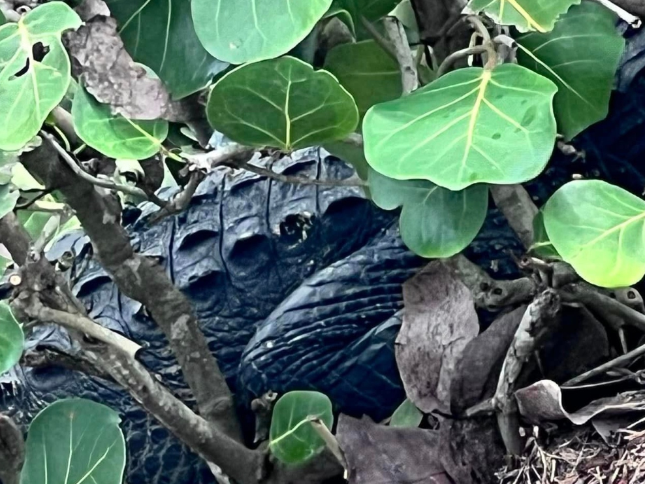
Q1. How far away does the brown stem at (x=144, y=287) sit from the point where this was shot? Use a full sentence.
A1. Along the camera's viewing axis, the brown stem at (x=144, y=287) is 1.35m out.

Q2. Compare the depth of the dried stick at (x=516, y=366) and the sea grape leaf at (x=466, y=128). Which is farther? Use a full sentence.
A2. Of the dried stick at (x=516, y=366) and the sea grape leaf at (x=466, y=128), the one farther from the camera is the dried stick.

Q3. Distance of pixel (x=280, y=113) from the lens? Use a full sentence.
A3. The depth of pixel (x=280, y=113) is 1.13m.

Q4. How far away from the viewer does the dry brown leaf at (x=433, y=334) sit? Use a full sentence.
A4. The distance between the lens and the dry brown leaf at (x=433, y=334) is 1.31m.

Q5. How far apart are the dried stick at (x=516, y=366) and the sea grape leaf at (x=466, y=128) in real space, point to point? Use a full sentence.
A5. The dried stick at (x=516, y=366) and the sea grape leaf at (x=466, y=128) sit about 0.26m from each other.

